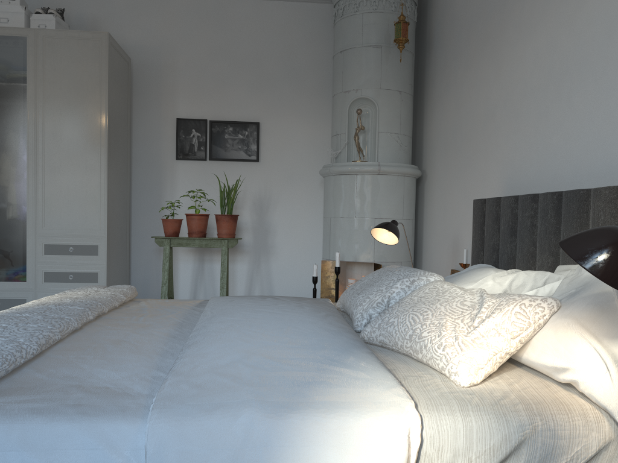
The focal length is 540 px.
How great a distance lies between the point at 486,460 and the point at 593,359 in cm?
37

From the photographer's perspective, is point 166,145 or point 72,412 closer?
point 72,412

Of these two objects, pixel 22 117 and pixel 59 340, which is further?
pixel 22 117

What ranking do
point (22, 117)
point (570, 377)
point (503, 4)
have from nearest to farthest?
point (570, 377) < point (503, 4) < point (22, 117)

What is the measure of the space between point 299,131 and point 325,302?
2537 mm

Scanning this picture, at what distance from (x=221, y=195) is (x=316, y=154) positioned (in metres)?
0.99

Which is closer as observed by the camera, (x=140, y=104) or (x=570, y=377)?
(x=570, y=377)

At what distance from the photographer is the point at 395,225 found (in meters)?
2.83

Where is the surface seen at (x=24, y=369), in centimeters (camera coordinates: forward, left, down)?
(128, 68, 31)

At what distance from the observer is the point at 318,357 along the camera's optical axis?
133 cm

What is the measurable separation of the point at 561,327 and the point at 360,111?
2.78m

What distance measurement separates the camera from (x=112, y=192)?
384cm

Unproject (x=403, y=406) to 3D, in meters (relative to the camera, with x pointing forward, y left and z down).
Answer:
(1.11, -0.20, 0.34)

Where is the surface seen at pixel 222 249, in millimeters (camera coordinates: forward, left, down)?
(3998, 647, 64)

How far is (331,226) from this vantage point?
3.97 metres

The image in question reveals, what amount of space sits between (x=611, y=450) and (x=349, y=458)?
1.85 feet

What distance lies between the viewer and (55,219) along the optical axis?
12.1 ft

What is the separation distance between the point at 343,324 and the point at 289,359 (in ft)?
1.53

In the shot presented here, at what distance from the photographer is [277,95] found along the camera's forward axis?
450 cm

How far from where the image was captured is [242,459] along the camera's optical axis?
1.01 metres

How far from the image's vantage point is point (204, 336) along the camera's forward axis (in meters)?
1.50

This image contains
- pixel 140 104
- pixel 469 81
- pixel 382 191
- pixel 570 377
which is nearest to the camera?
pixel 570 377

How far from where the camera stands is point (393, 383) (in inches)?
47.8
